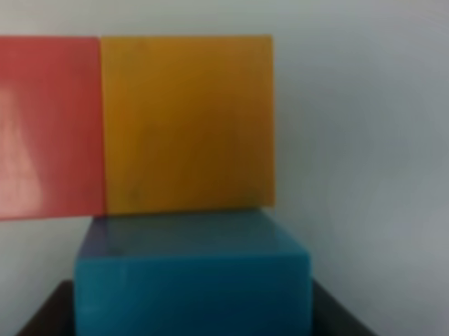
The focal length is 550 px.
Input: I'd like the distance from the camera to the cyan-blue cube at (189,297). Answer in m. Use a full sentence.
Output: Looking through the camera, the cyan-blue cube at (189,297) is about 0.102 metres away.
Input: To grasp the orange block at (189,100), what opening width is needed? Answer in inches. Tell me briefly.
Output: For the orange block at (189,100), the width is 1.6 inches.
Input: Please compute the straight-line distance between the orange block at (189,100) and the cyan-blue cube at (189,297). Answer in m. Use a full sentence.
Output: The estimated distance from the cyan-blue cube at (189,297) to the orange block at (189,100) is 0.046 metres.
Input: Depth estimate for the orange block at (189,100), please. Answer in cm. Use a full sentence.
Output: The orange block at (189,100) appears at a camera distance of 12.6 centimetres.
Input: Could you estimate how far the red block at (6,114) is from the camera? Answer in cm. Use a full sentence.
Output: In camera coordinates, the red block at (6,114) has a depth of 12.1 centimetres.
